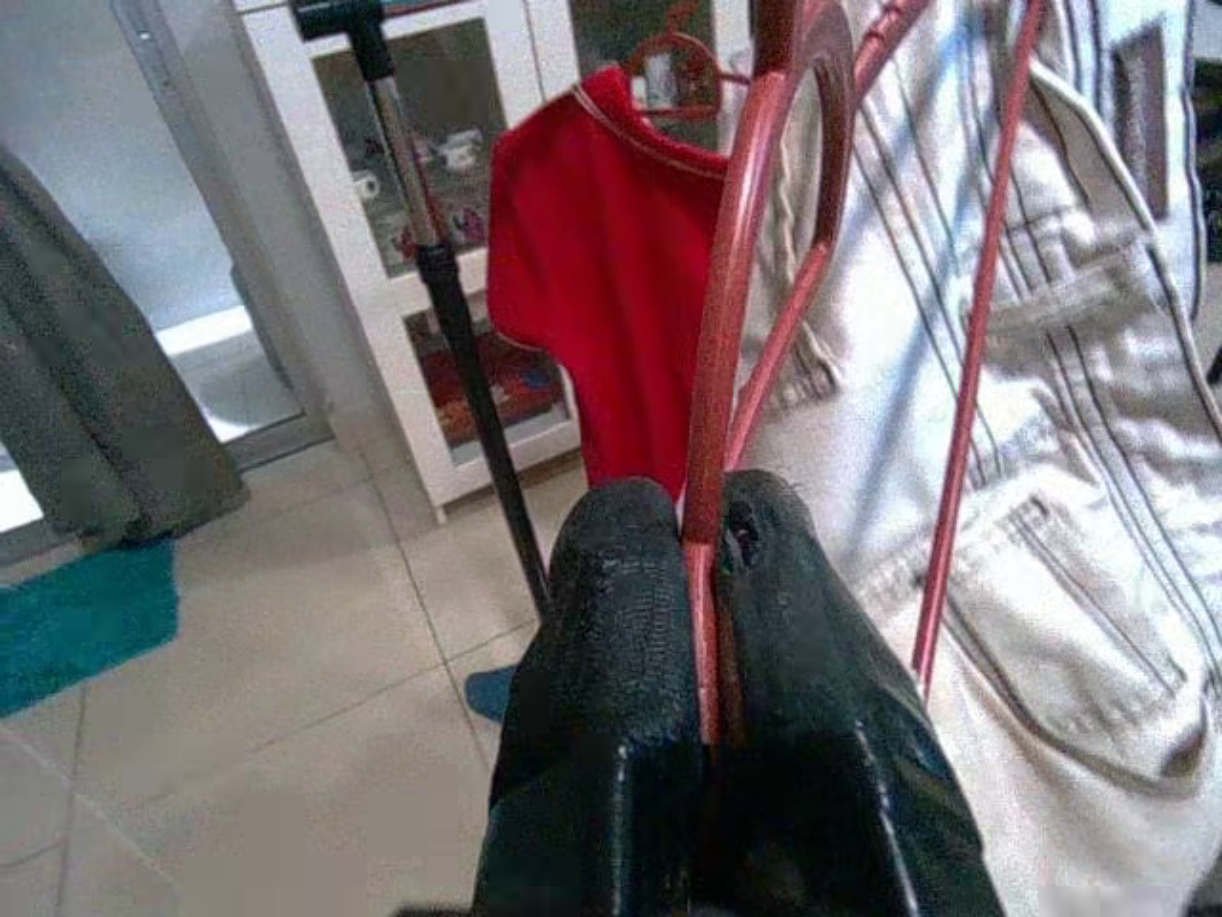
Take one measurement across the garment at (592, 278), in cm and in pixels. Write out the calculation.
Physical size: about 32.2 cm
Opposite edges: (577, 400), (620, 70)
Size in pixels = sqrt((620 - 577)^2 + (400 - 70)^2) = 333 px
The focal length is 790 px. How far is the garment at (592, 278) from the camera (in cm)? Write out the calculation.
Distance from the camera = focal length * physical size / size in pixels = 790 * 32.2 / 333 = 76.4 cm
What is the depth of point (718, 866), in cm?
6.3
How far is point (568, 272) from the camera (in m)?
0.756
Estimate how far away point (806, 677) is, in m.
0.061
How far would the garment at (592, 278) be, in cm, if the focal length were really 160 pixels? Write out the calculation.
Distance from the camera = focal length * physical size / size in pixels = 160 * 32.2 / 333 = 15.5 cm
